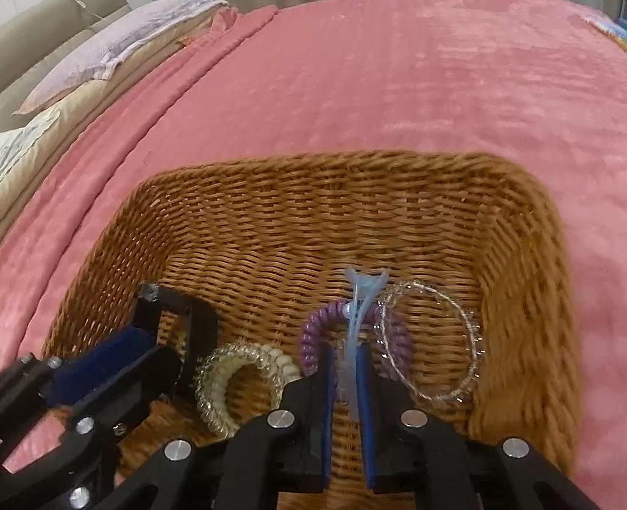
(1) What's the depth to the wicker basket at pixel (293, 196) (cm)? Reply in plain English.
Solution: Measured from the camera, the wicker basket at pixel (293, 196) is 20.0 cm away.
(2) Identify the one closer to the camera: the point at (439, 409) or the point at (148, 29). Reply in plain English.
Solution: Between the point at (439, 409) and the point at (148, 29), the lens is nearest to the point at (439, 409).
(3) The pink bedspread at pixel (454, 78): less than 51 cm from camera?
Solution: yes
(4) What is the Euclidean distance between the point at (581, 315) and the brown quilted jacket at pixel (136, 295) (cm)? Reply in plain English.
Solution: I'd need a view that shows the brown quilted jacket, and this one doesn't.
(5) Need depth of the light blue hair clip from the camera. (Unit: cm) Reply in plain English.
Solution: Relative to the camera, the light blue hair clip sits at a depth of 15.1 cm.
